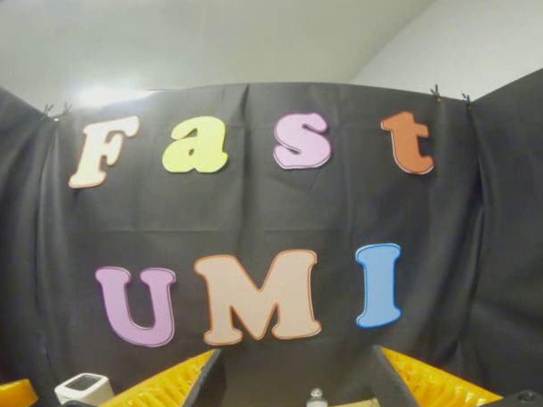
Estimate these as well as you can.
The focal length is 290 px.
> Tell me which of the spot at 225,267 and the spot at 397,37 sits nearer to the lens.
the spot at 225,267
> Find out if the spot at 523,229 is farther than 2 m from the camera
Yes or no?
no
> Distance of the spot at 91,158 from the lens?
0.803 m
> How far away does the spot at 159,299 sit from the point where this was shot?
0.778 m
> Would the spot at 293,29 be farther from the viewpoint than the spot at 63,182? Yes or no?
yes
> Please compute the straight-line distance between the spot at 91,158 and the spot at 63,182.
0.130 m
